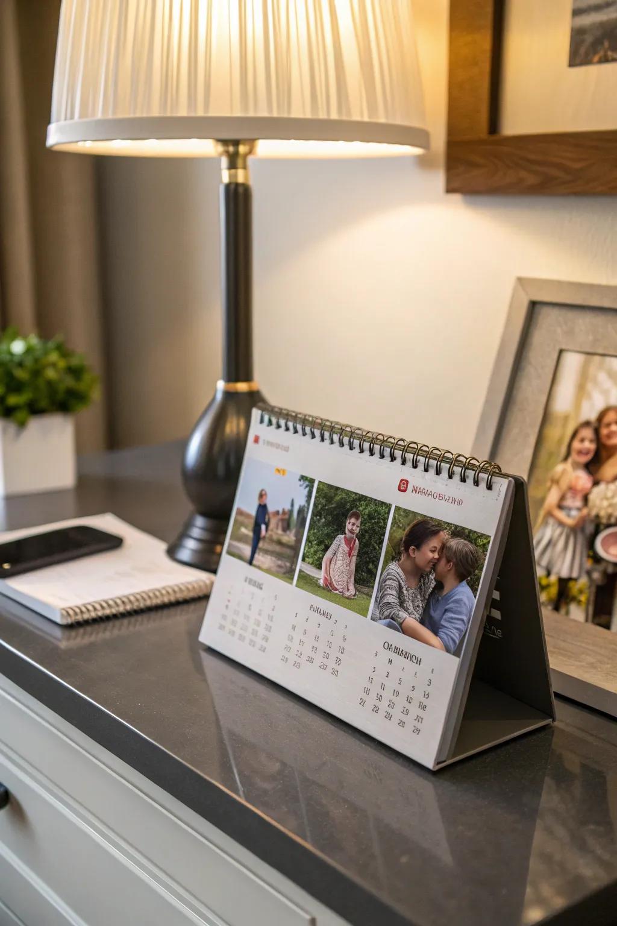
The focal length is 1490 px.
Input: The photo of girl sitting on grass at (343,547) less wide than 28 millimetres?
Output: No
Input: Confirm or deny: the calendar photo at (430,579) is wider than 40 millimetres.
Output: Yes
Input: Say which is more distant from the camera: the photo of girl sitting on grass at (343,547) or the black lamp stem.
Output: black lamp stem
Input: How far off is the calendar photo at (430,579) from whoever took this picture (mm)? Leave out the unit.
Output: 990
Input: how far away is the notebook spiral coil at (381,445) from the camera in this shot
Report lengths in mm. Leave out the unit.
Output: 1035
